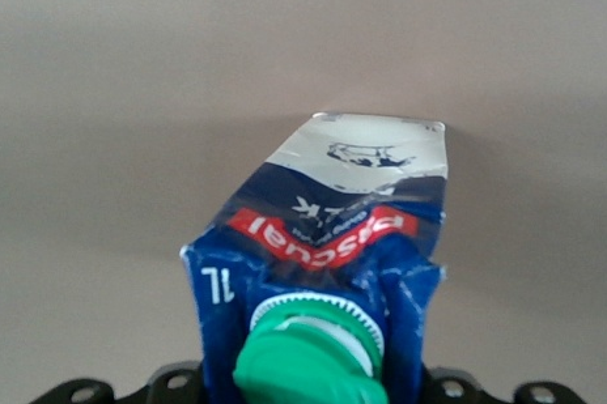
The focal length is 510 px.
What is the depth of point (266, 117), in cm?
29.3
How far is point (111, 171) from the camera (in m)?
0.32
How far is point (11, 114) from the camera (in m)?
0.31
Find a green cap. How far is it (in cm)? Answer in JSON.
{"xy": [308, 369], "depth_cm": 10.7}
